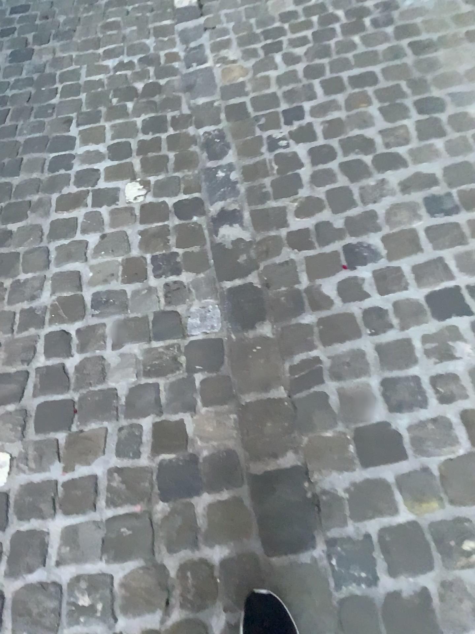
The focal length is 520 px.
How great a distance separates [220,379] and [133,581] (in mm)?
478

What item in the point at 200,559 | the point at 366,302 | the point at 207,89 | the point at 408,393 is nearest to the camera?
the point at 200,559

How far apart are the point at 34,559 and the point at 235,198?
110cm

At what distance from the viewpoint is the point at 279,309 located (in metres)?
1.37

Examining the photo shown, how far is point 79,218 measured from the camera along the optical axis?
1647mm

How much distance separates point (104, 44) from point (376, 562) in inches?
85.6

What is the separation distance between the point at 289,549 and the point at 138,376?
543 millimetres

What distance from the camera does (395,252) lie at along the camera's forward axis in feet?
4.54

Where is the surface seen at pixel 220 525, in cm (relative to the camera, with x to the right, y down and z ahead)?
(-3, 45, 110)

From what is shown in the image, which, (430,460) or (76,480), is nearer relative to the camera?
(430,460)

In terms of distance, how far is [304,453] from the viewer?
1156mm

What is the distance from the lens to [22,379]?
1.36m

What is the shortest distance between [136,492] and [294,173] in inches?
40.6

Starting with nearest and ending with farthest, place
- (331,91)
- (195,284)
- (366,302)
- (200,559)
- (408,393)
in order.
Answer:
(200,559) < (408,393) < (366,302) < (195,284) < (331,91)

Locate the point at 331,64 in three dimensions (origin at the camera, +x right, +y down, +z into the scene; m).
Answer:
(0.34, -0.89, 1.87)

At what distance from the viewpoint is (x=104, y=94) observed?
2008mm

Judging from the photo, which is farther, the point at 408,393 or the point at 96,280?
the point at 96,280

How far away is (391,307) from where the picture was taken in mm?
1307

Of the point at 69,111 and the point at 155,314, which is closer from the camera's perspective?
the point at 155,314

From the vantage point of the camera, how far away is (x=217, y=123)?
182 centimetres

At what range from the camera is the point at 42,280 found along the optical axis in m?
1.52

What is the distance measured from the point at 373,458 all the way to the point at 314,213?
72cm

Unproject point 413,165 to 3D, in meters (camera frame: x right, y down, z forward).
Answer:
(0.52, -0.43, 1.53)
